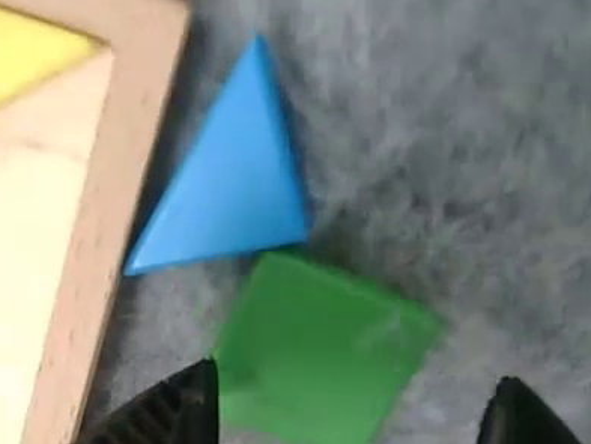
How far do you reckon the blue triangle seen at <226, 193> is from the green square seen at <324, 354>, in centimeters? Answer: Roughly 3 centimeters
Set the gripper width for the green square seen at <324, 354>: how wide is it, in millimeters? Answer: Roughly 34 millimeters
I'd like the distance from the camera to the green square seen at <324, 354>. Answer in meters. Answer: Roughly 0.12 meters
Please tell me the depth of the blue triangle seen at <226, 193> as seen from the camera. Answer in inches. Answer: Roughly 4 inches
